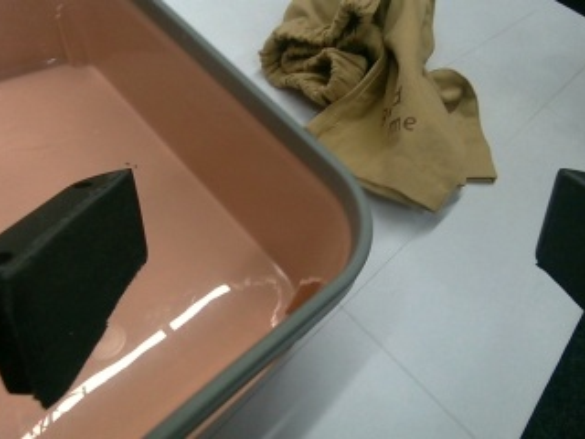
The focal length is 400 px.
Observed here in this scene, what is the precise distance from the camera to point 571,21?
482 millimetres

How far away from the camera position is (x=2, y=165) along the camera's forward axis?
0.753 feet

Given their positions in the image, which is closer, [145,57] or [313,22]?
[145,57]

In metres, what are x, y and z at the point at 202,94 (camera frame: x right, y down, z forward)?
(-0.044, -0.061, 0.196)

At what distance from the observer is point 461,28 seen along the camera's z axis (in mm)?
421

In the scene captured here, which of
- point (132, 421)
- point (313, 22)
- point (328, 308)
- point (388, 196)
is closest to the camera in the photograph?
point (328, 308)

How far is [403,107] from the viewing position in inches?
9.50

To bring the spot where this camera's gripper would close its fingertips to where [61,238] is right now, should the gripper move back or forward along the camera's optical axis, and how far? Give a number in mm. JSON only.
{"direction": "back", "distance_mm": 43}

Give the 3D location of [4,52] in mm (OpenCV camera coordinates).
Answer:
(-181, -105, 260)

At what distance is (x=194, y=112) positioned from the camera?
0.209 m

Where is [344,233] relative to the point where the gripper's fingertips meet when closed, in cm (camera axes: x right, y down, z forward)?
(0.9, 1.0, 4.4)

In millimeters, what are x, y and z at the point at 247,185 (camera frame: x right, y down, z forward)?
(-22, -17, 204)

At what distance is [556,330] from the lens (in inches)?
9.06

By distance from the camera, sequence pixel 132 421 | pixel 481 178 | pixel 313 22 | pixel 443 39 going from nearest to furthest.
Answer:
pixel 132 421 → pixel 481 178 → pixel 313 22 → pixel 443 39

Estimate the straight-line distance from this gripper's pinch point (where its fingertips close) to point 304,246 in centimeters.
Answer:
8.4

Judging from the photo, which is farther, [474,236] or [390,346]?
[474,236]

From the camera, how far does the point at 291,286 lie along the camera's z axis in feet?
0.705

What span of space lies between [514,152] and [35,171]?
0.341 metres

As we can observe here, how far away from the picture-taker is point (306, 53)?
0.299 meters

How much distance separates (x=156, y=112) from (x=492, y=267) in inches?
9.13

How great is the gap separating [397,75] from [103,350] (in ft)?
0.779

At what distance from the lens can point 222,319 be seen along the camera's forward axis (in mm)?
201

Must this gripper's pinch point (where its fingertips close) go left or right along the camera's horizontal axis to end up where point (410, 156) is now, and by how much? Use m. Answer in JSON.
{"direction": "right", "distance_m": 0.060}

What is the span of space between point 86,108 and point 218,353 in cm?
18.1

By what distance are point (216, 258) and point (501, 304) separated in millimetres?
171

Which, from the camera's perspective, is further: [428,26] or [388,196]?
[428,26]
